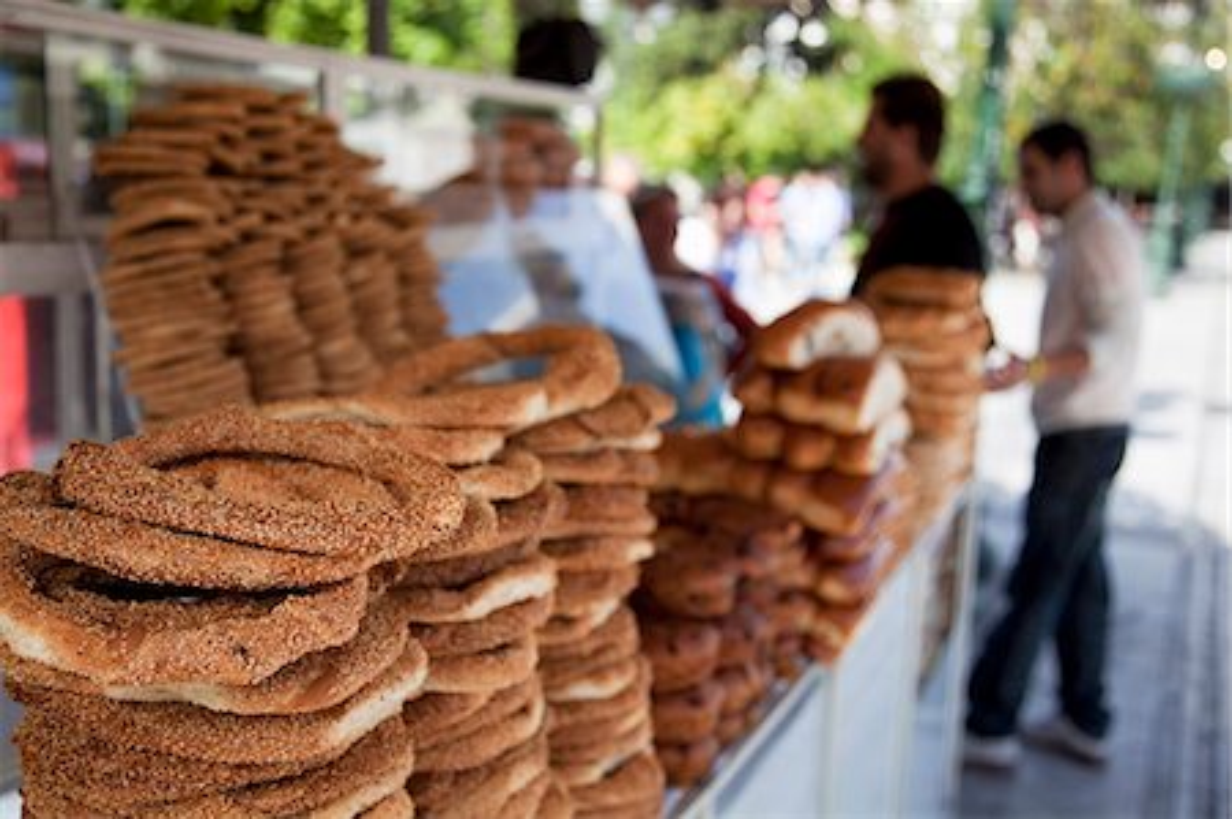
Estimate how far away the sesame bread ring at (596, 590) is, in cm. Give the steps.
Opposite edges: (555, 594), (637, 585)
Physical span ≈ 10.7 cm
Apparent span = √((637 − 555)² + (594 − 585)²) = 82 px
Focal length ≈ 1250 px
Depth = focal length × physical span ÷ apparent span = 1250 × 10.7 ÷ 82 = 163.1 cm
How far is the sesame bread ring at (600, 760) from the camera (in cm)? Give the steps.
Opposite edges: (562, 777), (652, 733)
Physical span ≈ 13.0 cm
Apparent span = √((652 − 562)² + (777 − 733)²) = 100 px
Depth = focal length × physical span ÷ apparent span = 1250 × 13.0 ÷ 100 = 162.5 cm
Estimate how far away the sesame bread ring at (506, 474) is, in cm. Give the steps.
Opposite edges: (467, 493), (539, 459)
Physical span ≈ 8.7 cm
Apparent span = √((539 − 467)² + (493 − 459)²) = 80 px
Depth = focal length × physical span ÷ apparent span = 1250 × 8.7 ÷ 80 = 135.9 cm
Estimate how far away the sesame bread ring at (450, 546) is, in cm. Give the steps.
Opposite edges: (478, 494), (406, 568)
Physical span ≈ 10.3 cm
Apparent span = √((478 − 406)² + (568 − 494)²) = 103 px
Depth = focal length × physical span ÷ apparent span = 1250 × 10.3 ÷ 103 = 125.0 cm
